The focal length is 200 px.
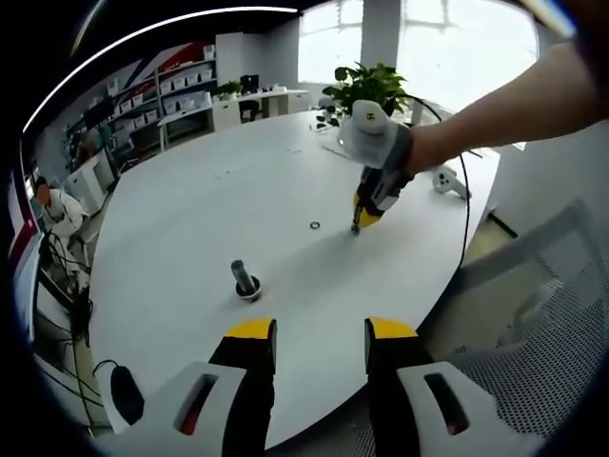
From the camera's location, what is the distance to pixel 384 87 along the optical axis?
0.70m

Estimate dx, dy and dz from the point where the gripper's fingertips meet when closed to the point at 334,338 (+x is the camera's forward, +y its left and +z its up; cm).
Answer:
(10.7, -2.4, -8.7)

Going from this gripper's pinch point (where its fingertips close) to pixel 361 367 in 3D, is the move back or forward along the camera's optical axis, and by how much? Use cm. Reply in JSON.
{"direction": "forward", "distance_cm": 7.8}

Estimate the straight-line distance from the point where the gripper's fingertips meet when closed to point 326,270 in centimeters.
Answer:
18.5

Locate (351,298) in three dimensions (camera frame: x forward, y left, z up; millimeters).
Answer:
(274, -49, -96)

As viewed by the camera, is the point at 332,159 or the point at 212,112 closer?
the point at 332,159

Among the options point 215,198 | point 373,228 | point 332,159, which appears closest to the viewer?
point 373,228

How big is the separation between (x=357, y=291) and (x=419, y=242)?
170 millimetres

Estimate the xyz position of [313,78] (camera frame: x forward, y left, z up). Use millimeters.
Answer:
(3211, 77, 3071)

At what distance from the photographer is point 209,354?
0.661 ft

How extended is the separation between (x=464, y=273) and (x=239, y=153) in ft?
2.45

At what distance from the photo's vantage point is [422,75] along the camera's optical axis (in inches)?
67.68

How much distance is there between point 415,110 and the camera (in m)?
0.92

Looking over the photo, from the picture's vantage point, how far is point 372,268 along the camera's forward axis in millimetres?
313

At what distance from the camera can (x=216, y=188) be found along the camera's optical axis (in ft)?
1.56

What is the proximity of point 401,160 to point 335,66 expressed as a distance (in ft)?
12.46

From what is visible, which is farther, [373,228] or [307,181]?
[307,181]

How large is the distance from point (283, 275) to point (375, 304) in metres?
0.14

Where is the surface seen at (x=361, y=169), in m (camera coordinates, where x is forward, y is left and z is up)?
(0.557, -0.127, 0.178)

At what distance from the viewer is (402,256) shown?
0.33m

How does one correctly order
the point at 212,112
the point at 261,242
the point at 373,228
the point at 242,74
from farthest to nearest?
the point at 242,74 > the point at 212,112 > the point at 373,228 > the point at 261,242

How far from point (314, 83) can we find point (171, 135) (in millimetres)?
3748

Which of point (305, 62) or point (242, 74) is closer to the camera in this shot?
point (305, 62)

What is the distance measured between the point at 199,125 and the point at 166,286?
17.983ft

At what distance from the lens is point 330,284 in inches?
11.45

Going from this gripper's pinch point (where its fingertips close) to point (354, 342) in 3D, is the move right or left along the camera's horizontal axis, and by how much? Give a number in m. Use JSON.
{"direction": "right", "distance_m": 0.050}

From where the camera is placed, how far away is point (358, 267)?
1.032ft
